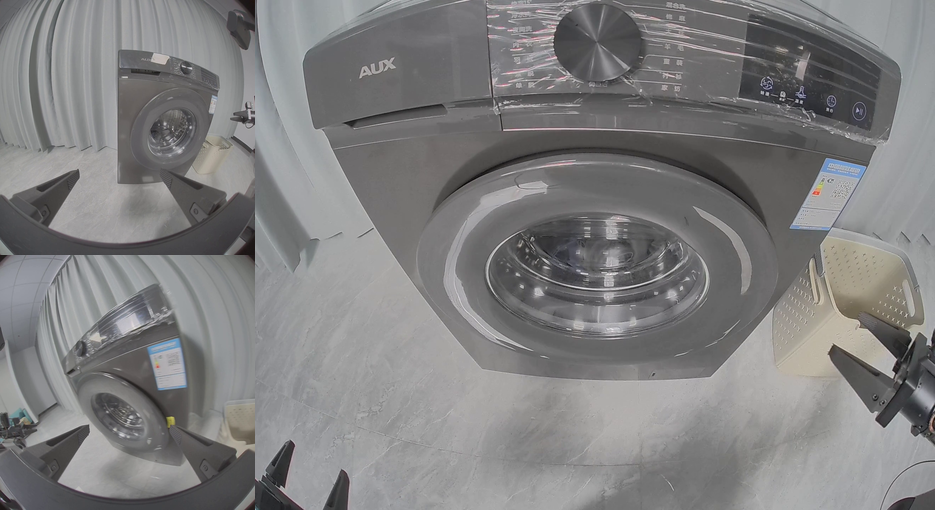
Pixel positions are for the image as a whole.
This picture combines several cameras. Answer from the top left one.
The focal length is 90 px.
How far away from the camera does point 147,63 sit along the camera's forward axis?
0.287 metres

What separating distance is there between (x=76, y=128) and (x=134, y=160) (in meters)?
0.696

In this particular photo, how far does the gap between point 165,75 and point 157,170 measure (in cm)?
55.6

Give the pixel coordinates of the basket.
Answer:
(213, 154)

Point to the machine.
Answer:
(164, 125)

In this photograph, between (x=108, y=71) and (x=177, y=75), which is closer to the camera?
(x=177, y=75)

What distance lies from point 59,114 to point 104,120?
506 mm

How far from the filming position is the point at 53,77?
23.16 inches

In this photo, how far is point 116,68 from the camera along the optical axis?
0.669 metres

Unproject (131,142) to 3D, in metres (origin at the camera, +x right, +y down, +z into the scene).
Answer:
(0.021, 0.071, 0.401)

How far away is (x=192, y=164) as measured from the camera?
0.780 metres

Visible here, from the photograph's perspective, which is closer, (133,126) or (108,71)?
(133,126)

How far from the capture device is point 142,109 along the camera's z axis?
0.347 meters

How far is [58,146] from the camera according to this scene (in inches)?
36.70

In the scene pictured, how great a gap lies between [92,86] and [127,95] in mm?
533

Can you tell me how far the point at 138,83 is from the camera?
324 millimetres

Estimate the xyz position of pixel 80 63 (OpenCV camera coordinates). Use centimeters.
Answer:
(-43.5, -62.2, 63.4)

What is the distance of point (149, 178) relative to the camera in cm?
59.1

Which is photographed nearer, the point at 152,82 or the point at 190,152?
the point at 152,82
